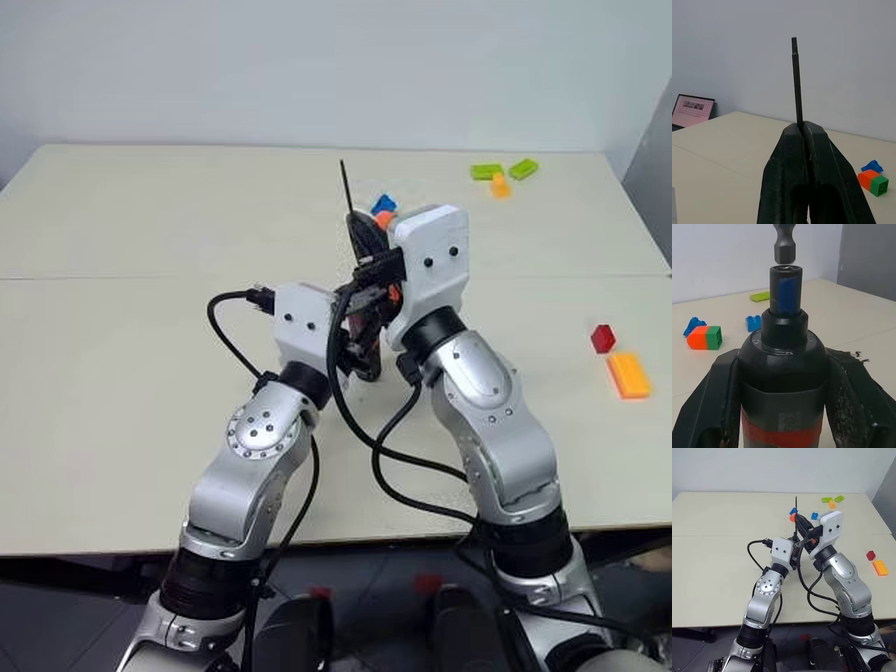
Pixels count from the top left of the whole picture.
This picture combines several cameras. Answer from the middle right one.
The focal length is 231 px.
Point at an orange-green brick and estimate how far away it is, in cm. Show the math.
Location: (705, 338)
Opposite edges: (687, 337), (721, 337)
Size in pixels = 721 - 687 = 34 px
Real size ≈ 5.5 cm
Depth = focal length * real size / size in pixels = 231 * 5.5 / 34 = 37.4 cm
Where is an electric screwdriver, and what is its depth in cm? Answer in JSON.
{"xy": [783, 368], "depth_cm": 7.4}
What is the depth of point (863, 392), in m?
0.064
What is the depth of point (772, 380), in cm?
7.5
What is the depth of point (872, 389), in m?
0.065
